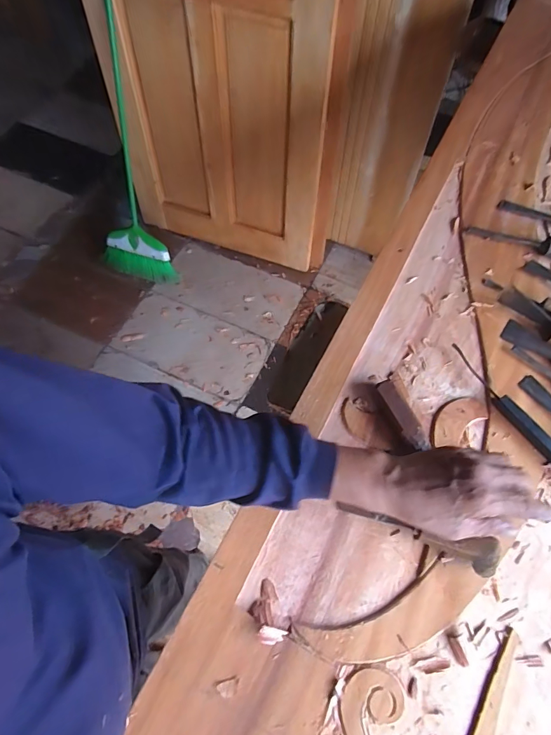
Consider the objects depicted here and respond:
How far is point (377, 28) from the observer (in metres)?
1.144

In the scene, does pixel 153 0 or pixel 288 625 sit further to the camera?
pixel 153 0

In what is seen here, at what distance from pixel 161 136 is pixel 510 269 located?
1.406 m

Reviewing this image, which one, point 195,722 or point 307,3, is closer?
point 195,722

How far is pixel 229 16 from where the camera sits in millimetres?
1210

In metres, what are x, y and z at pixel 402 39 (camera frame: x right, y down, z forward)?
(0.362, -0.901, 1.152)

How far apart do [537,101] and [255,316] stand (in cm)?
110.6

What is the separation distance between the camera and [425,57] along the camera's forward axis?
3.829 ft

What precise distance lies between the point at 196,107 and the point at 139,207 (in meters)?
0.513

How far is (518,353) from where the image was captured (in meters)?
0.525

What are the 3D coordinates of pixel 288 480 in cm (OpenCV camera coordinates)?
(1.5, 11.1, 36.7)

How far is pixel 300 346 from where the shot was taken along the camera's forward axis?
0.582 meters

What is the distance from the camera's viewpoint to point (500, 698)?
35.5 centimetres

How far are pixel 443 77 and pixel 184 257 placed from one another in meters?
1.132

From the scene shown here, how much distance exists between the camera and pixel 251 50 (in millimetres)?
1257

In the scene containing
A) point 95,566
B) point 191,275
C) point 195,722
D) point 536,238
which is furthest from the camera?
point 191,275

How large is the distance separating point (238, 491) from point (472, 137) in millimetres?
740

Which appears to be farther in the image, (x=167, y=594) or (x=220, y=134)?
(x=220, y=134)

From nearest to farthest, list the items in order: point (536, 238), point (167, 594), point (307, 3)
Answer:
1. point (167, 594)
2. point (536, 238)
3. point (307, 3)

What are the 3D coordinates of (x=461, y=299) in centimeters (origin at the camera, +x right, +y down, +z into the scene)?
(28.3, -9.8, 57.8)

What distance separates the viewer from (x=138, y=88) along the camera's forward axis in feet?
4.807

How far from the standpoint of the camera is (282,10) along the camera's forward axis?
113.5 cm

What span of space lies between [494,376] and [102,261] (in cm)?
167.3
